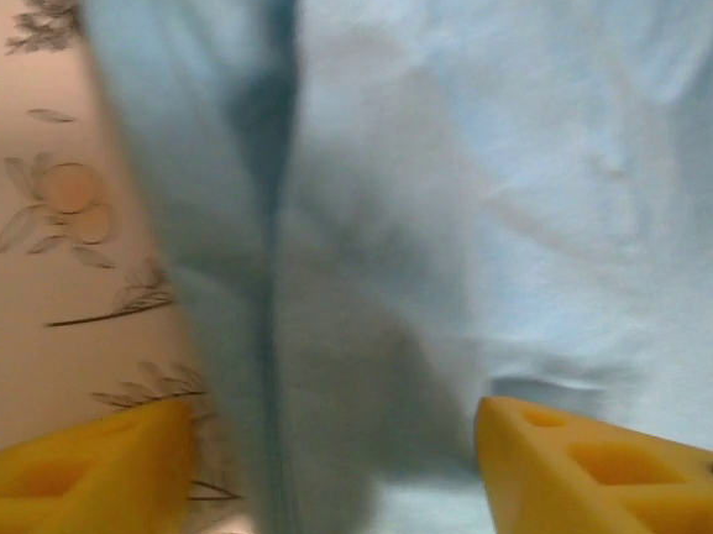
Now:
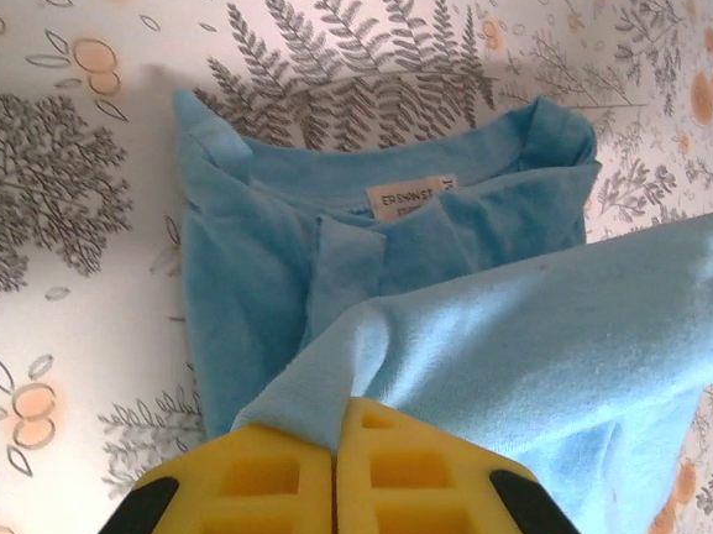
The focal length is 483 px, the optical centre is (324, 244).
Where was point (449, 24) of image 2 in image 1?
out of view
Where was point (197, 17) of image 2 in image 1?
out of view
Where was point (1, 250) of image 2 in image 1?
out of view
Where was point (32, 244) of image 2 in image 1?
out of view
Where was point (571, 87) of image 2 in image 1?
out of view
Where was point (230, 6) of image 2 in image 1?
out of view
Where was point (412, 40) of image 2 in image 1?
out of view
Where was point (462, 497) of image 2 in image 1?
on the gripper
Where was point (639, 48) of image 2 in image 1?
out of view
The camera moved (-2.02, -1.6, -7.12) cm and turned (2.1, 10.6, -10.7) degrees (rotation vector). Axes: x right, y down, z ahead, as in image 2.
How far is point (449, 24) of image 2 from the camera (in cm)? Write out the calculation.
Same point in image 1: out of view, so can't triangulate
Depth by eye ≈ 21.8 cm
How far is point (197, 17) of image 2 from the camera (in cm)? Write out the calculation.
Same point in image 1: out of view, so can't triangulate
Depth by eye ≈ 15.4 cm
